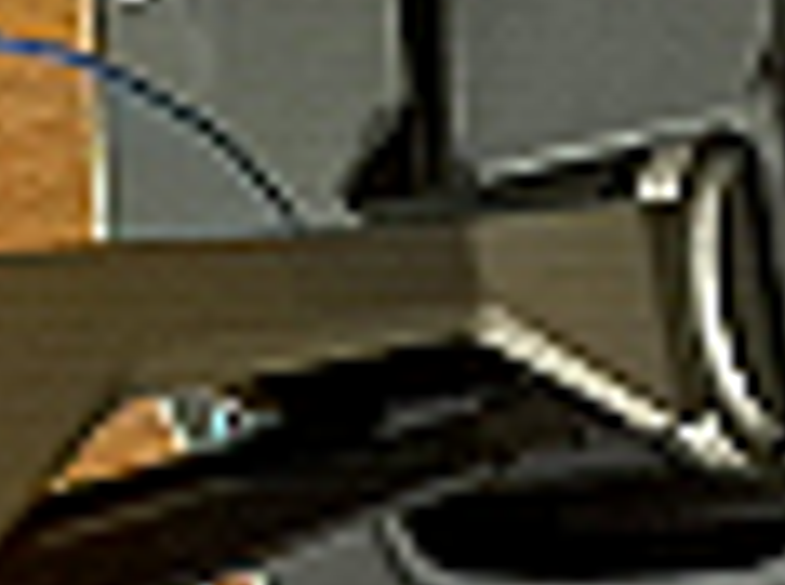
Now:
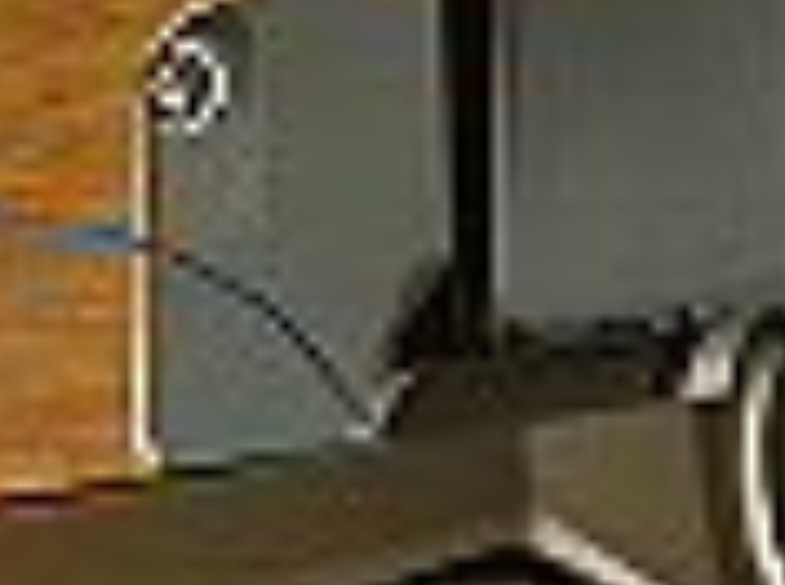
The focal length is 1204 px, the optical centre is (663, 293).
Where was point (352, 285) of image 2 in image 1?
[311, 125]
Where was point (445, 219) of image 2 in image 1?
[398, 57]
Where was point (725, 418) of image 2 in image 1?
[673, 224]
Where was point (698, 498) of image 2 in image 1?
[649, 299]
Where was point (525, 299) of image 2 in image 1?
[481, 141]
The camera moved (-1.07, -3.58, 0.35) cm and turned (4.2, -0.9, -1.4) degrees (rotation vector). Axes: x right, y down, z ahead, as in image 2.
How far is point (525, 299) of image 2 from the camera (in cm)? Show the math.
Same point in image 1: (481, 141)
Lens distortion: small
Corrected for the turn = (481, 141) rotated by (-4.2, 0.9, 1.4) degrees = (504, 226)
Parallax in y = 226 - 299 = -73 px
Pixels from centre = 226 - 293 = -67 px
Depth = (focal length * move down - pixels from centre * move ahead) / parallax = (1204 * (-3.58) - (-67) * 0.35) / (-73) = (-4310.32 - (-23.45)) / (-73) = -4286.87 / (-73) = 58.7 cm
